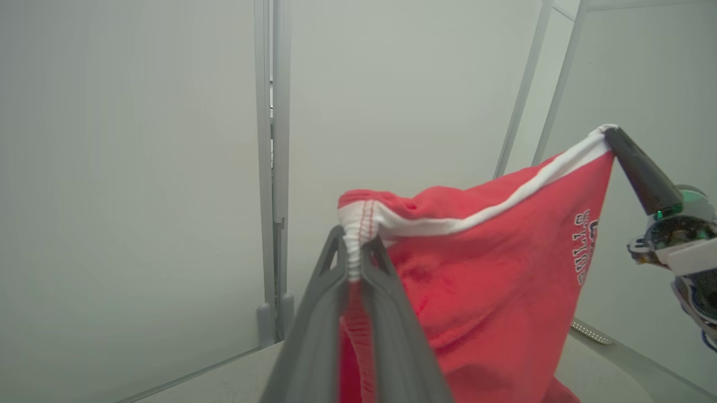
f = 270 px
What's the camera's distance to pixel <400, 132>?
0.886 m.
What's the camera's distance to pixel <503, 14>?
0.846 m.
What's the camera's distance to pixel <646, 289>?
0.803 m.
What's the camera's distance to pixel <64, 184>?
0.447 m.
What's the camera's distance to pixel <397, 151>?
0.905 m.
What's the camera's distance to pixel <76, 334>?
0.519 m.
